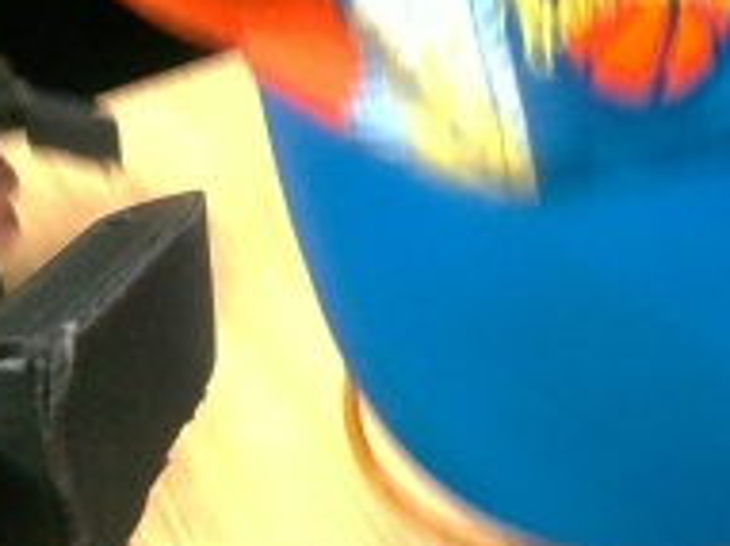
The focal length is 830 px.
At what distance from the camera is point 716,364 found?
0.15 meters

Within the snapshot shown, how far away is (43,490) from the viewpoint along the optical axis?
7.0 centimetres

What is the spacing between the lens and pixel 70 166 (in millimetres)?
499

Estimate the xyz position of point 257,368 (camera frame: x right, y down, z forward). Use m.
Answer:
(-0.044, 0.040, 0.363)

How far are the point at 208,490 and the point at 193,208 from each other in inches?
9.82

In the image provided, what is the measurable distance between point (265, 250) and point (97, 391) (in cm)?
34.9

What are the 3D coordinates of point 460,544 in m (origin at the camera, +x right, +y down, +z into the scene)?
(0.033, 0.092, 0.288)

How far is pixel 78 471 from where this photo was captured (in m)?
0.07

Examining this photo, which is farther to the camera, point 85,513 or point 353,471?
point 353,471

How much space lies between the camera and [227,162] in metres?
0.48

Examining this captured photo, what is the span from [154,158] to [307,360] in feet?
0.65

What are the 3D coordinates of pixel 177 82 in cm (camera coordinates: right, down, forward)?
(-12.5, -12.9, 56.4)

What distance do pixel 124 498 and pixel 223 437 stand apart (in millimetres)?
266

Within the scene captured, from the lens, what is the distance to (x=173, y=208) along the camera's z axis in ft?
0.30

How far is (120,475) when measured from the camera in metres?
0.08

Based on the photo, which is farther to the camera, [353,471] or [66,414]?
[353,471]

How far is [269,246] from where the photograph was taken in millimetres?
422

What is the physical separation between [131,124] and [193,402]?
468 mm

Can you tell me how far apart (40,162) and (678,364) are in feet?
1.45

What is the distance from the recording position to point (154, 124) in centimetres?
52.5
